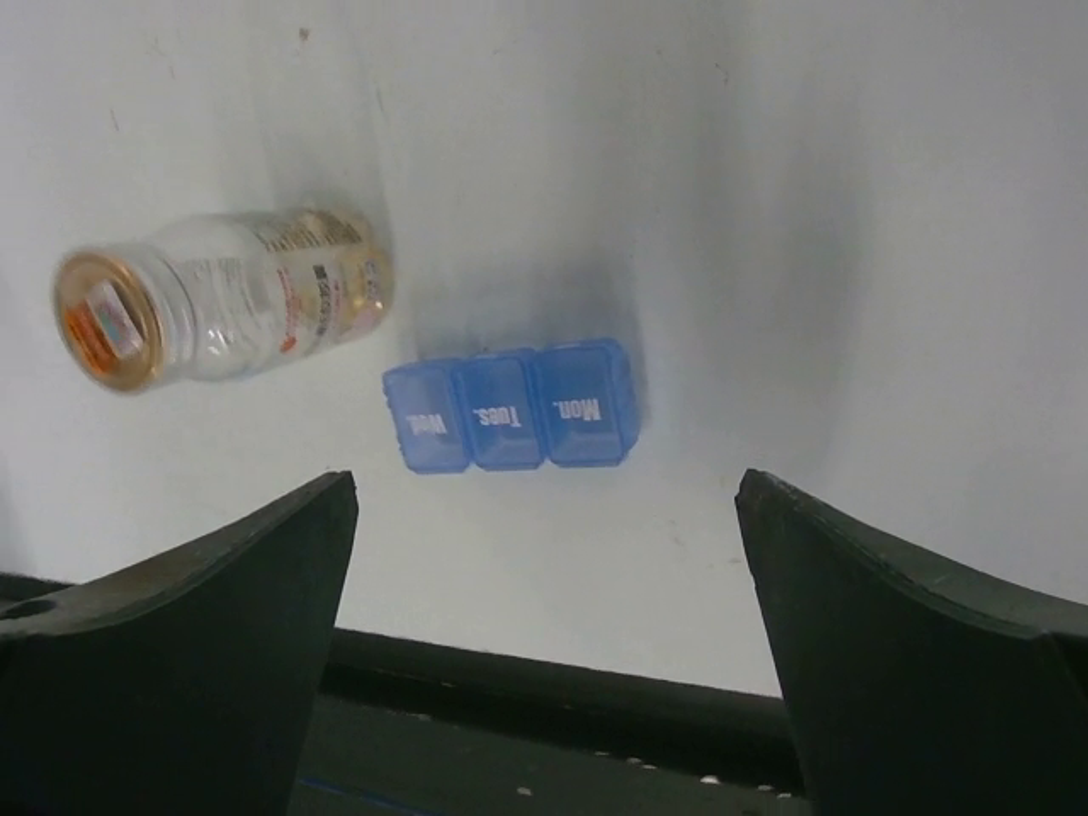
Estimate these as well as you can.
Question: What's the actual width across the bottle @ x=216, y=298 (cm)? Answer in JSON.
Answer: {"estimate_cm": 4.7}

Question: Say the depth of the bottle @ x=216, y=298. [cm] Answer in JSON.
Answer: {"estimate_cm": 18.4}

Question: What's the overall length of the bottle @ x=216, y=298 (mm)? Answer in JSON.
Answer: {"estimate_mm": 102}

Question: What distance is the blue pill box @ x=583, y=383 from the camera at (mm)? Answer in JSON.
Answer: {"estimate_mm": 202}

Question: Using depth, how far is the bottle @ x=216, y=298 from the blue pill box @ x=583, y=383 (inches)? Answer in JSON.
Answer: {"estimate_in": 4.2}

